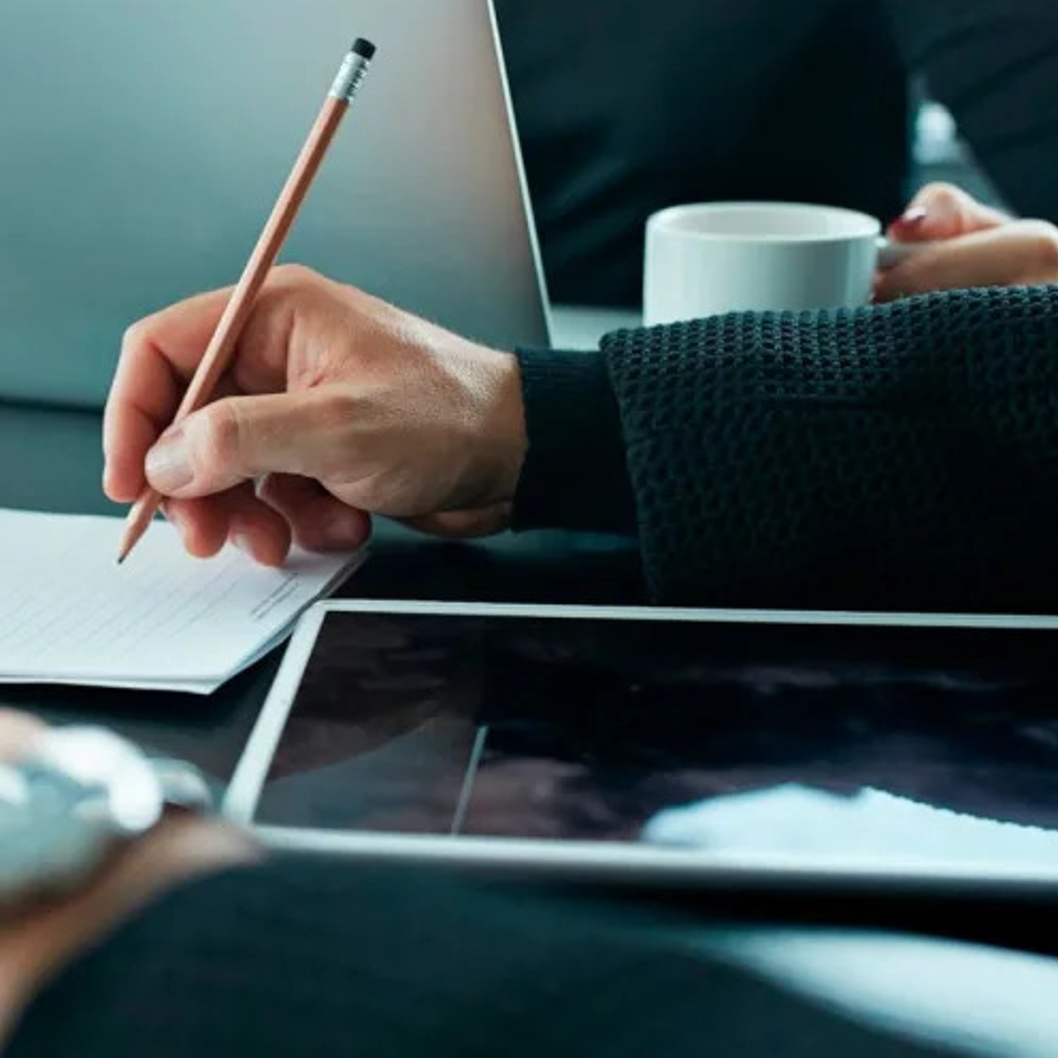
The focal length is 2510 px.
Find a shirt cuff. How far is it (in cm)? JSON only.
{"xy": [571, 445], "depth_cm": 84.8}
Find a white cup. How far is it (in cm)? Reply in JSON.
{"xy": [756, 260], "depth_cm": 91.0}
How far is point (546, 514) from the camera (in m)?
0.85
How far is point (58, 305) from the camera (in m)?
0.99
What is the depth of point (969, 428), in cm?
79.0
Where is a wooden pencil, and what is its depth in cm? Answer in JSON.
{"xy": [258, 267], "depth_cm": 82.0}
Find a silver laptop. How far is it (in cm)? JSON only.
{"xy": [130, 130], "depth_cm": 91.4}
